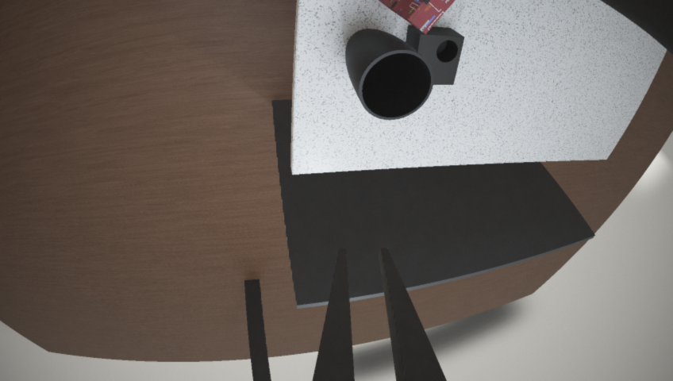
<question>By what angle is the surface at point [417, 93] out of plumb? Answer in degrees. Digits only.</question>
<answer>1</answer>
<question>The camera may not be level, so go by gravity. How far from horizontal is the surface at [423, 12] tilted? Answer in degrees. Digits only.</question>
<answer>0</answer>
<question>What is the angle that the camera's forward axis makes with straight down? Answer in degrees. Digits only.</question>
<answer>48</answer>
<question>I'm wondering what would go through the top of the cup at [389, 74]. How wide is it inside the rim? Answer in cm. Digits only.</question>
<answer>9</answer>
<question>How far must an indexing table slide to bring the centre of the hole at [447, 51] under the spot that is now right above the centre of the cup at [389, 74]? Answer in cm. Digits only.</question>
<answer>11</answer>
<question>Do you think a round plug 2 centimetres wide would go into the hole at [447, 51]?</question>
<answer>yes</answer>
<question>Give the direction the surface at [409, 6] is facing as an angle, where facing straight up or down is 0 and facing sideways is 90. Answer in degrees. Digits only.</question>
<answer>90</answer>
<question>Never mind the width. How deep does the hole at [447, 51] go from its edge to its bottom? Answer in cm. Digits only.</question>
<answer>4</answer>
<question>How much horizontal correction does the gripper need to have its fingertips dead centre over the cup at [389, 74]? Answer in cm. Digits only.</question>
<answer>11</answer>
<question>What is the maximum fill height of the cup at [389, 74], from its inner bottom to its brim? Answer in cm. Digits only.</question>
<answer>13</answer>
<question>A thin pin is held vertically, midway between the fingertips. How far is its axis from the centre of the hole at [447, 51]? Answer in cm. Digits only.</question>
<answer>22</answer>
